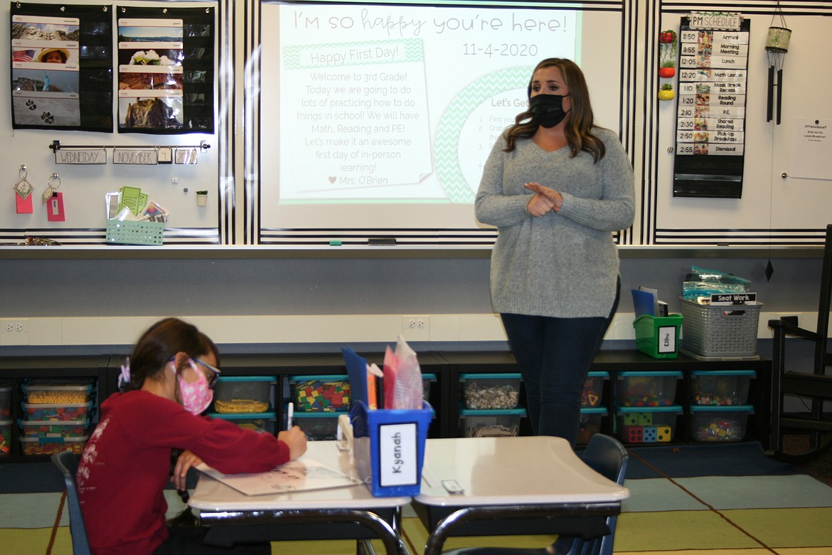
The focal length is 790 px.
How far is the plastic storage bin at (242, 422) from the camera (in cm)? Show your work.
Edge pixels: (209, 415), (275, 422)
True size ≈ 31.2 cm
Size in pixels = √((275 − 209)² + (422 − 415)²) = 66 px
Distance from the camera = focal length × true size / size in pixels = 790 × 31.2 / 66 = 373.5 cm
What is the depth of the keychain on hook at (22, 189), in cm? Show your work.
Edge pixels: (24, 164), (24, 214)
True size ≈ 23.2 cm
Size in pixels = 214 − 164 = 50 px
Distance from the camera = focal length × true size / size in pixels = 790 × 23.2 / 50 = 366.6 cm
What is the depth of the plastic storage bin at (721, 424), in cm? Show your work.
Edge pixels: (689, 413), (752, 413)
True size ≈ 31.8 cm
Size in pixels = 752 − 689 = 63 px
Distance from the camera = focal length × true size / size in pixels = 790 × 31.8 / 63 = 398.8 cm
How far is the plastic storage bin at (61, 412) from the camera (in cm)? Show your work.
Edge pixels: (23, 412), (92, 410)
True size ≈ 31.2 cm
Size in pixels = √((92 − 23)² + (412 − 410)²) = 69 px
Distance from the camera = focal length × true size / size in pixels = 790 × 31.2 / 69 = 357.2 cm
